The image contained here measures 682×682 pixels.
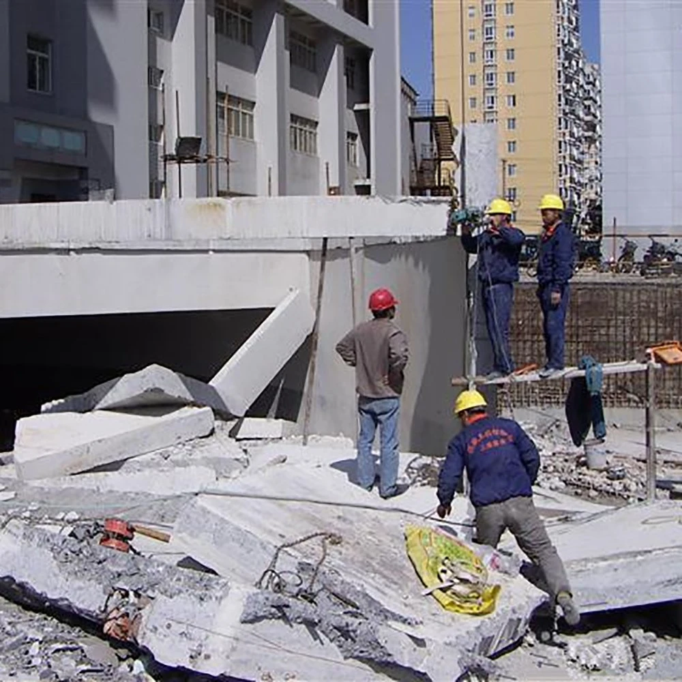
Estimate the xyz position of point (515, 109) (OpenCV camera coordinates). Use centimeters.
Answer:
(1203, -1598, 7194)

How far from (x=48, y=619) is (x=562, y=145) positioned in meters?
73.3

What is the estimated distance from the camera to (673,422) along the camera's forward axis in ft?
74.2

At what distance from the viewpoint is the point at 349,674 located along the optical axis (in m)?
5.05

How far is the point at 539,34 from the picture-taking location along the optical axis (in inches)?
2813

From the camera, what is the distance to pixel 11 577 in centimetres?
602

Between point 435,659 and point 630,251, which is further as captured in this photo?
point 630,251

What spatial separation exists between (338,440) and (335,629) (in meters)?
5.18

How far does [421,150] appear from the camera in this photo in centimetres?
4997

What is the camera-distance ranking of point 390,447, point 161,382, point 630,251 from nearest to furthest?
point 390,447, point 161,382, point 630,251

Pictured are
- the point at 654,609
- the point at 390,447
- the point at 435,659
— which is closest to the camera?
the point at 435,659

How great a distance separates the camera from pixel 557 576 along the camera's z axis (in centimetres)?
597

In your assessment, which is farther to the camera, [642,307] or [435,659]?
[642,307]

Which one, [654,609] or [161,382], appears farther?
[161,382]

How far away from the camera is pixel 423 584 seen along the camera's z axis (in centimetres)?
563

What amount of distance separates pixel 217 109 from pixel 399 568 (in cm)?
2698

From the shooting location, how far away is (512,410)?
21.9m

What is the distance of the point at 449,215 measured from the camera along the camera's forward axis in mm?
10836

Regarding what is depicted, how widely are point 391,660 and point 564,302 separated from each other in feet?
15.3

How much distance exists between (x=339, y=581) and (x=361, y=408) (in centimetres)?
261

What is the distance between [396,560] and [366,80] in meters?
38.4

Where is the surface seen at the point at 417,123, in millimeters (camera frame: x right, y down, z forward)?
(3572, -10145, 48531)

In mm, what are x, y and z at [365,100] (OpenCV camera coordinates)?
(986, -9795, 42469)
